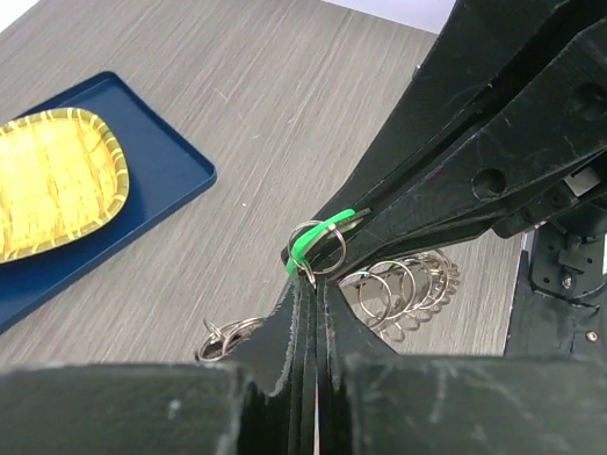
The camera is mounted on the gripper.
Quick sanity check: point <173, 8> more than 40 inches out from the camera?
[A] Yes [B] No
[B]
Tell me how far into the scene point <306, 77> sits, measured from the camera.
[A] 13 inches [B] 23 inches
[B]
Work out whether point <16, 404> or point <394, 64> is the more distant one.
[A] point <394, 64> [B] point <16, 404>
[A]
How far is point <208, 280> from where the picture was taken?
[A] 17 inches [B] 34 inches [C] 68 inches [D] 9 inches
[A]
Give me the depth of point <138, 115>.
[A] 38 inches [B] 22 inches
[B]
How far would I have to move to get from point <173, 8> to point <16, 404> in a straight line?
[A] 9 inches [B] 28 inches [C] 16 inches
[B]
